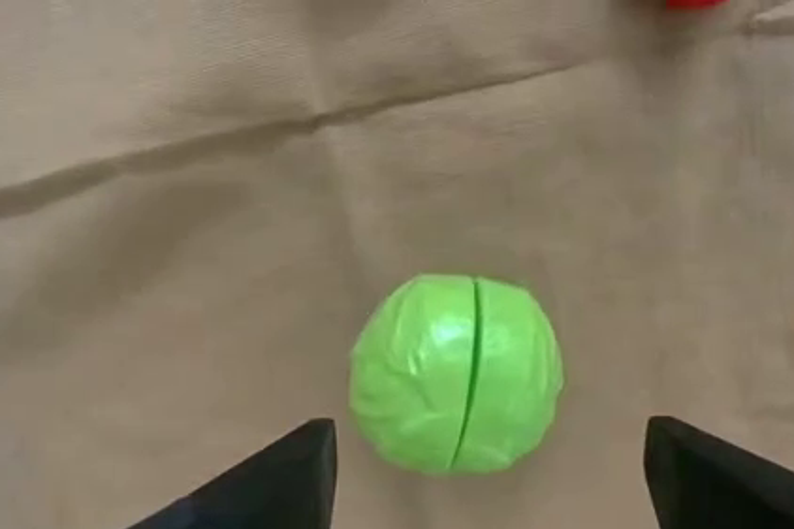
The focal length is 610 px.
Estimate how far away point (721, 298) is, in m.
0.172
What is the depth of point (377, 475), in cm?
18.8
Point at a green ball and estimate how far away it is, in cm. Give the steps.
Position in the image: (458, 375)
Edge pixels: (349, 373), (563, 373)
Size in the image = 563 - 349 = 214 px
Physical size ≈ 4.9 cm
Depth = focal length × physical size / size in the image = 610 × 4.9 / 214 = 14.0 cm
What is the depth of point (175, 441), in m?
0.181
